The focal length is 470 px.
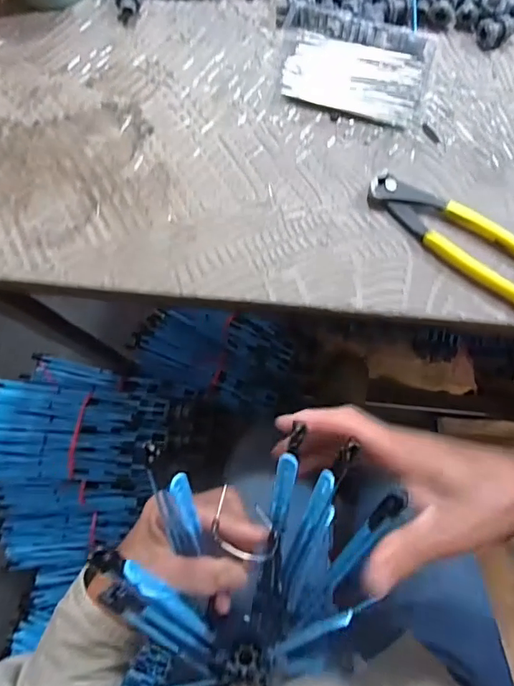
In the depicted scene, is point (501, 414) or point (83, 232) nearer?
point (83, 232)

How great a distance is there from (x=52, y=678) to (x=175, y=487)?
141 millimetres

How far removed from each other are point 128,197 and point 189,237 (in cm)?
6.6

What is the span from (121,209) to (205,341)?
20.26 inches

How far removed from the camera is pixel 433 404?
992 millimetres

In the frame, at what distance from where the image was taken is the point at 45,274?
1.238ft

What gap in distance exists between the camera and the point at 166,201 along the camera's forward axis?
0.388m

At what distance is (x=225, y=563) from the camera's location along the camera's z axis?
0.310 meters

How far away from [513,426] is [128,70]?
0.881 meters

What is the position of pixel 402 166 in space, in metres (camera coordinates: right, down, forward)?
(0.128, -0.155, 0.386)

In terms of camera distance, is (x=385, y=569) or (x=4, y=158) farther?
(x=4, y=158)

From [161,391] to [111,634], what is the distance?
539 mm

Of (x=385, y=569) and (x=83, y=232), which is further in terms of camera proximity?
(x=83, y=232)

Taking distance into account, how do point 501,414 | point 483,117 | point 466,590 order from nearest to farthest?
1. point 483,117
2. point 466,590
3. point 501,414

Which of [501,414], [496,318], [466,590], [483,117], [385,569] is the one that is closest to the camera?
[385,569]

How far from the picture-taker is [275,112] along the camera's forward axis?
0.407 meters

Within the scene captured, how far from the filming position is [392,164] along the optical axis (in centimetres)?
38.7

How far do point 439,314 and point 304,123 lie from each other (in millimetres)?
207

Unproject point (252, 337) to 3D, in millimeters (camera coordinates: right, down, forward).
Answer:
(-5, -14, 838)

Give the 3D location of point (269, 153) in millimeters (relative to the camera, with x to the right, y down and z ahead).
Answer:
(11, -168, 397)

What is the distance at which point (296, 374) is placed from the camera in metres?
0.867

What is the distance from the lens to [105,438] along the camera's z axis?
0.749m

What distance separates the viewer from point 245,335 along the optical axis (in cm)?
84.1
